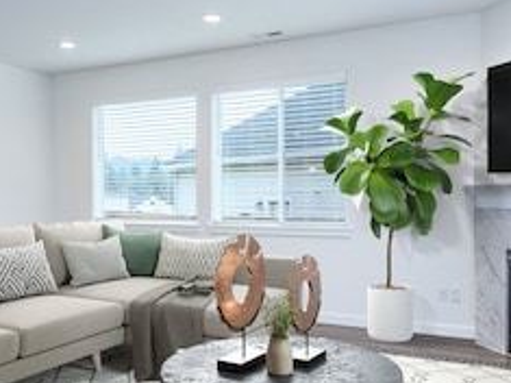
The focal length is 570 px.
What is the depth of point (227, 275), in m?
2.250
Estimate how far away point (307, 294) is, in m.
2.352
